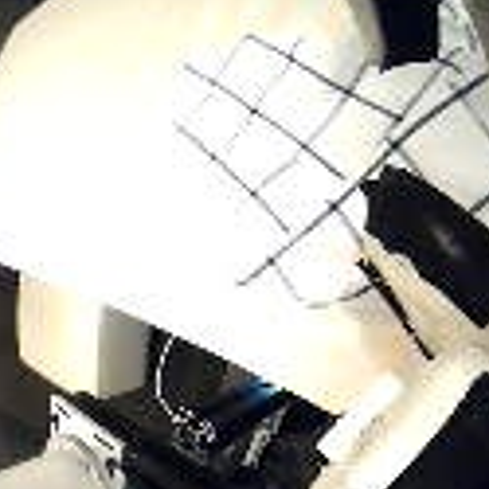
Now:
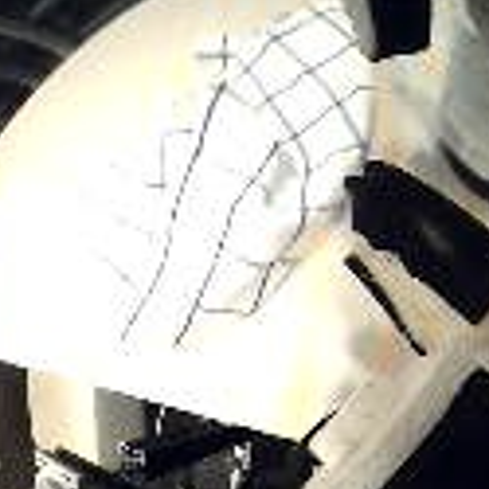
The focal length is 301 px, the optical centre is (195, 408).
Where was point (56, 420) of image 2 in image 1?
[50, 330]
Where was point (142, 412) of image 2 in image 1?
[147, 335]
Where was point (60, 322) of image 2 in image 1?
[101, 226]
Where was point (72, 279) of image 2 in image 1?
[130, 172]
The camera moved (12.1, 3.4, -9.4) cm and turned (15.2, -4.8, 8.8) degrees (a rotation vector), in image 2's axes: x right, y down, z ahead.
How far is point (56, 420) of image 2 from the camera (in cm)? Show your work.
Same point in image 1: (50, 330)
Lens distortion: too large to triangulate
Estimated depth ≈ 127.5 cm
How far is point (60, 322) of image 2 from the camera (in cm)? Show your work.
Same point in image 1: (101, 226)
Lens distortion: too large to triangulate
Estimated depth ≈ 49.7 cm
